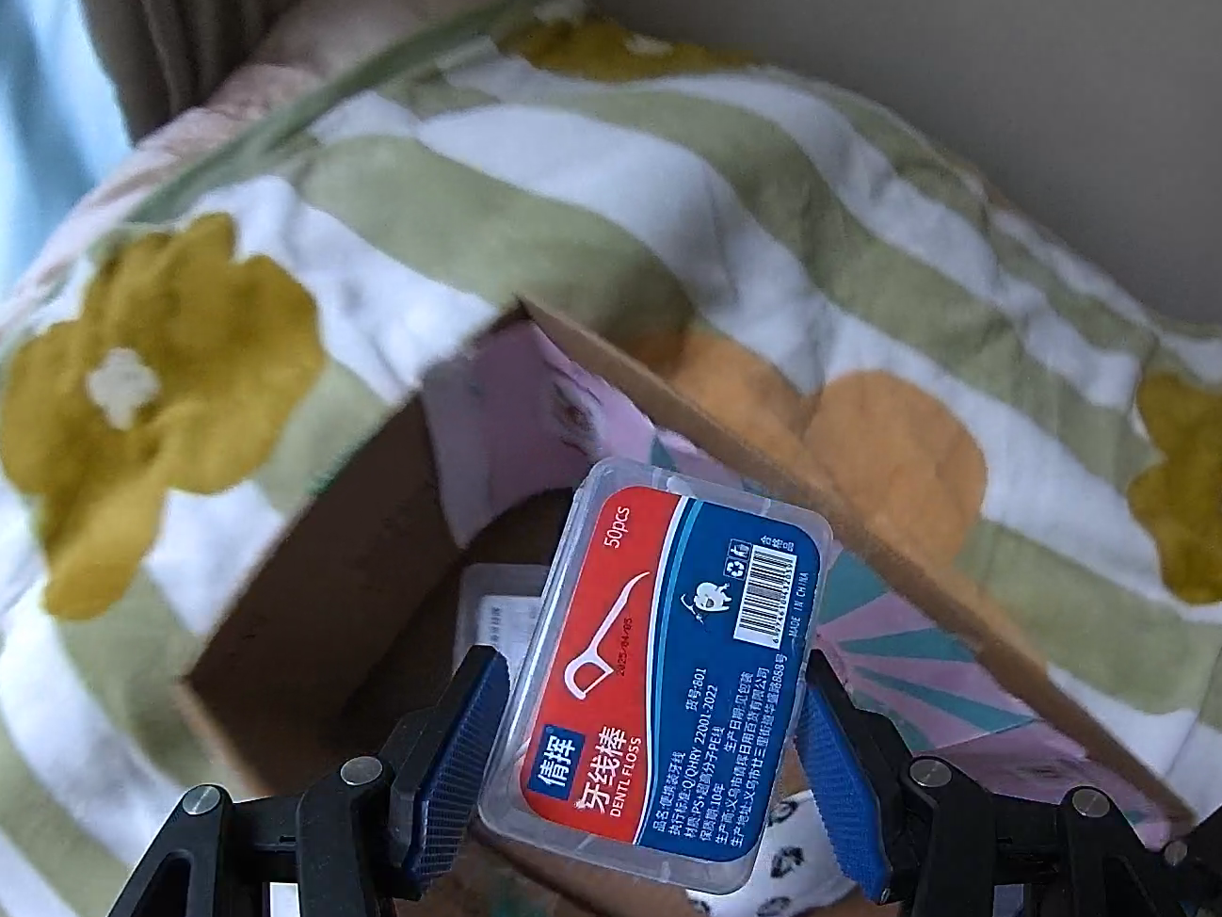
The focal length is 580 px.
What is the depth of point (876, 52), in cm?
43.9
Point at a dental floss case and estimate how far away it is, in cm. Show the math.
Pixel: (663, 663)
Edges: (532, 636), (799, 716)
Size in the image = sqrt((799 - 532)^2 + (716 - 636)^2) = 279 px
True size ≈ 5.1 cm
Distance = focal length * true size / size in the image = 580 * 5.1 / 279 = 10.6 cm
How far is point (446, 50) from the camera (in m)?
0.39
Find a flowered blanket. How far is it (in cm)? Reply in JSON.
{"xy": [178, 333], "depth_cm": 23.5}
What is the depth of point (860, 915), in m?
0.20
